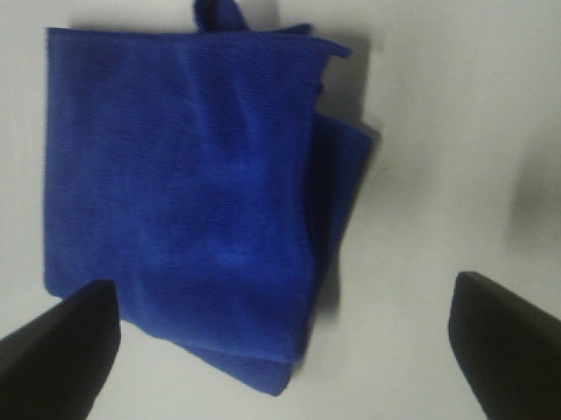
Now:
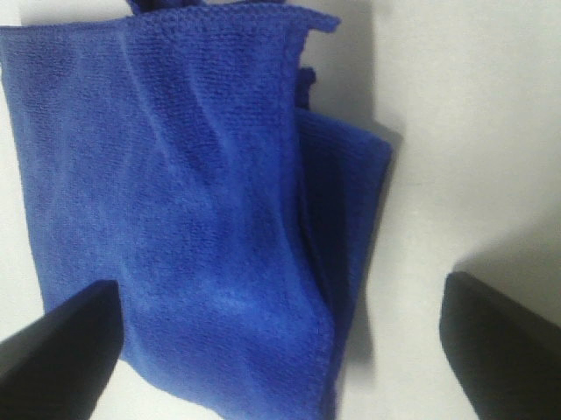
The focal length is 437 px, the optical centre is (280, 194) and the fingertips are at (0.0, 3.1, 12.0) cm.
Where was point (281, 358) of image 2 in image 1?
[271, 297]
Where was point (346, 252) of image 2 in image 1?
[331, 215]
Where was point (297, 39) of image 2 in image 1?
[322, 60]
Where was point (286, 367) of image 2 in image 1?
[274, 303]
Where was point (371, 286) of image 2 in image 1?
[344, 245]
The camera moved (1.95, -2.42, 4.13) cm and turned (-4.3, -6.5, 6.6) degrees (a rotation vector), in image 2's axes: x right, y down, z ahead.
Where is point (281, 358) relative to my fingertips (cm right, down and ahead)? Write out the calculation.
Same point in image 1: (271, 297)
Lens distortion: small
Corrected for the turn = (271, 297) rotated by (4.3, 6.5, -6.6) degrees = (330, 261)
Parallax in y = 261 - 358 = -97 px
Pixels from centre = 261 - 194 = 67 px
Depth = (focal length * move down - pixels from centre * move ahead) / parallax = (437 * (-2.42) - 67 * 4.13) / (-97) = (-1057.54 - 276.71) / (-97) = -1334.25 / (-97) = 13.8 cm
Right of the camera = (x - centre x) * depth / focal length = (281 - 280) * 13.8 / 437 = 0.0 cm
Down from the camera = (y - centre y) * depth / focal length = (358 - 194) * 13.8 / 437 = 5.2 cm
Offset = (right, down, depth) - fingertips = (0.0, 5.2, 13.8) - (0.0, 3.1, 12.0) = (0.0, 2.1, 1.8) cm
Is that point where the fingertips would close? no
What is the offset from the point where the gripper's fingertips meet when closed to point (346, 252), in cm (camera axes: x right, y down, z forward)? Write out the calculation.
Same point in image 1: (331, 215)
Lens distortion: small
Corrected for the turn = (331, 215) rotated by (4.3, 6.5, -6.6) degrees = (382, 173)
Parallax in y = 173 - 252 = -79 px
Pixels from centre = 173 - 194 = -21 px
Depth = (focal length * move down - pixels from centre * move ahead) / parallax = (437 * (-2.42) - (-21) * 4.13) / (-79) = (-1057.54 - (-86.73)) / (-79) = -970.81 / (-79) = 12.3 cm
Right of the camera = (x - centre x) * depth / focal length = (346 - 280) * 12.3 / 437 = 1.9 cm
Down from the camera = (y - centre y) * depth / focal length = (252 - 194) * 12.3 / 437 = 1.6 cm
Offset = (right, down, depth) - fingertips = (1.9, 1.6, 12.3) - (0.0, 3.1, 12.0) = (1.9, -1.5, 0.3) cm
Is that point where the fingertips would close? maybe
